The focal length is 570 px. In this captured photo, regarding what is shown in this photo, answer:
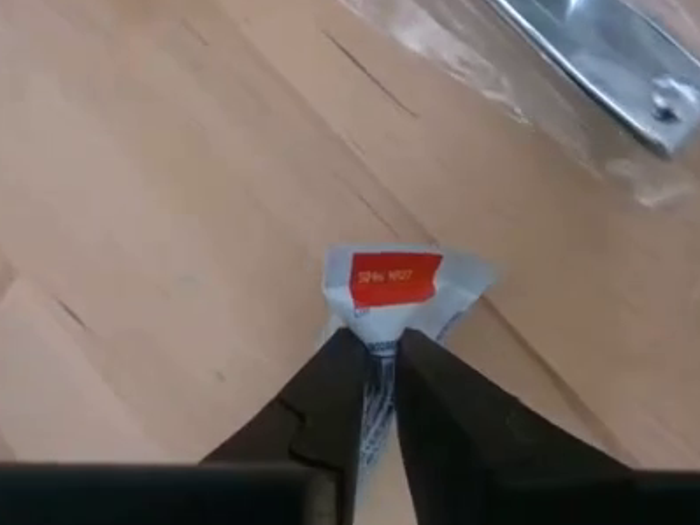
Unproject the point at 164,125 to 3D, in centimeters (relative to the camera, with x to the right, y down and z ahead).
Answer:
(-4.6, -3.4, 13.9)

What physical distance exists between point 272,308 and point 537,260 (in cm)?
6.1

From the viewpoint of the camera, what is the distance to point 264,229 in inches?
5.34

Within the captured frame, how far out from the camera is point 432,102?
0.401 feet

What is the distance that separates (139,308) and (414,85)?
0.088 m

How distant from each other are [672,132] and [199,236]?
0.103 m

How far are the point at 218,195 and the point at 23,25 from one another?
7.2 cm

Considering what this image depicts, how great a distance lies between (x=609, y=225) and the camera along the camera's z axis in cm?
11.6

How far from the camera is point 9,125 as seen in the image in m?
0.151

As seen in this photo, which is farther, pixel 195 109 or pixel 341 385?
pixel 195 109

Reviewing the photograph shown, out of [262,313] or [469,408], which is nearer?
[469,408]

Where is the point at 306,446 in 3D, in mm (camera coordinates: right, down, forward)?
(-5, 20, 62)

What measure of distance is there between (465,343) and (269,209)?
0.054 m

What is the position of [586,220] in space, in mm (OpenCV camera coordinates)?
(48, -9, 117)

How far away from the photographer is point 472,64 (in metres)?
0.119

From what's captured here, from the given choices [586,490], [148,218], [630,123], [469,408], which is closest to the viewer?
[586,490]

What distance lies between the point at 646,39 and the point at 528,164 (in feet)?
0.099

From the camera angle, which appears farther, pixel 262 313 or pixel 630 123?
pixel 262 313

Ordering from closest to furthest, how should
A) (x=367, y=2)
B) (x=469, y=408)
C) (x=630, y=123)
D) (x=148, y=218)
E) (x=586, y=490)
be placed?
(x=586, y=490)
(x=469, y=408)
(x=630, y=123)
(x=367, y=2)
(x=148, y=218)

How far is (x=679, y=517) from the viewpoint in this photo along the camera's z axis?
3.5 centimetres

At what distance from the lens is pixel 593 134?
11.4 cm

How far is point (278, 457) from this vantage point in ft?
0.196

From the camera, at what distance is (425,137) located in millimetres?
123
